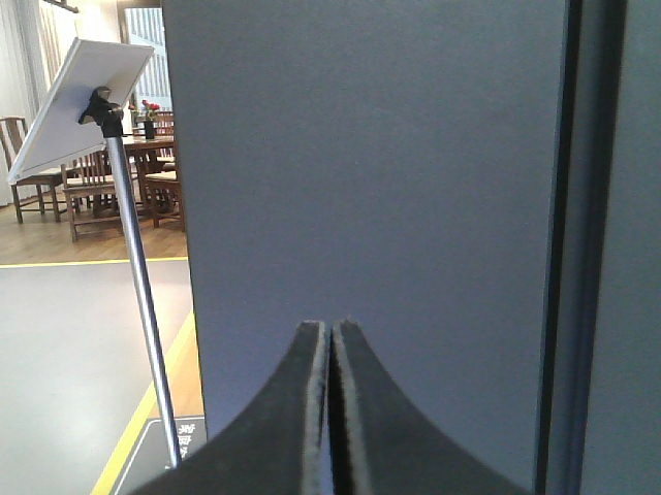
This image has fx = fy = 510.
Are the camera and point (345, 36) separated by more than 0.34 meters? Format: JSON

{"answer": true}

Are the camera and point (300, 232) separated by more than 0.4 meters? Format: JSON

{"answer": true}

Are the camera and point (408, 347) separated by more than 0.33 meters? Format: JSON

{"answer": true}

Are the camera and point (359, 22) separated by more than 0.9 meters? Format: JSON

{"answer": false}

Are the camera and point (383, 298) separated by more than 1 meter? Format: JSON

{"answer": false}

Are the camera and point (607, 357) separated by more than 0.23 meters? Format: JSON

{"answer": true}

